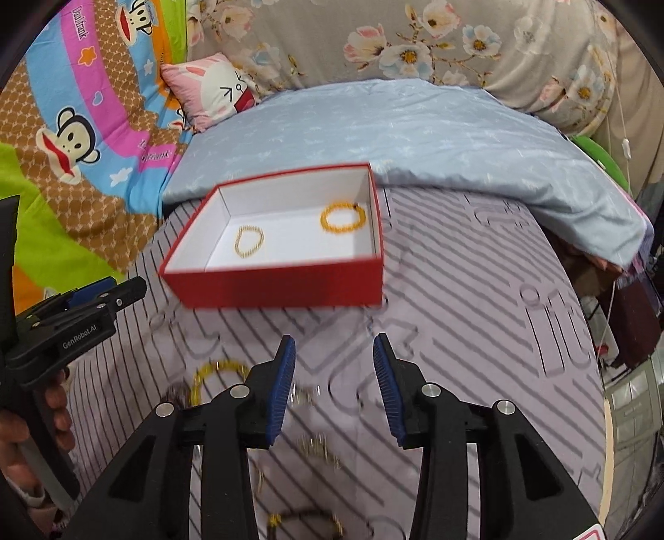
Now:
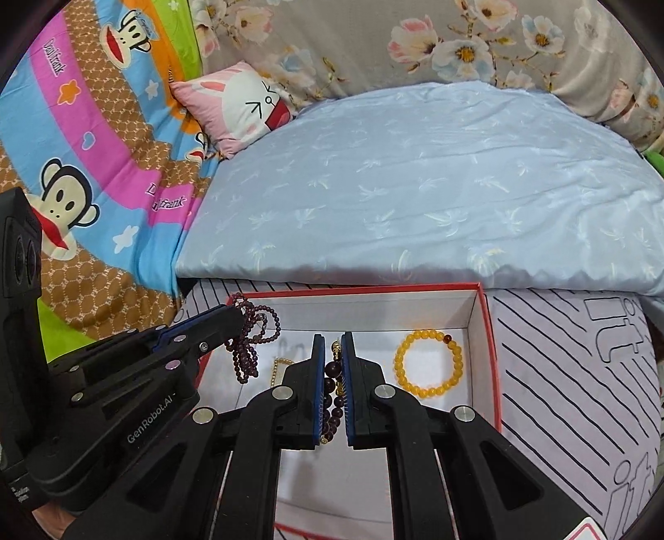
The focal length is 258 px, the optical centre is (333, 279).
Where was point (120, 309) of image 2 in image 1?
[110, 227]
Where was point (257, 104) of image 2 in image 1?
[229, 89]
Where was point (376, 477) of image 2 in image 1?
hidden
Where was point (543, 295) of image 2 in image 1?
[429, 190]
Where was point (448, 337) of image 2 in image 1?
[356, 205]
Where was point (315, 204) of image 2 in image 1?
[272, 150]
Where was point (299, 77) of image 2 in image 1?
[266, 70]
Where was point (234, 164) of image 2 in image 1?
[206, 135]
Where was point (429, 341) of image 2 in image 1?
[344, 209]
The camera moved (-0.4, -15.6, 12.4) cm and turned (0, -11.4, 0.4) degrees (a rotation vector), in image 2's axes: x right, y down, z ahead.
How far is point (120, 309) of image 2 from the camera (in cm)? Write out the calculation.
In image 1: (110, 227)
Lens distortion: too large to triangulate
Depth by eye: about 33.7 cm
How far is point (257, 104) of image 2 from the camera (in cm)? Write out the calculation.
In image 1: (229, 89)
Lens distortion: too large to triangulate
Depth by eye: about 68.9 cm
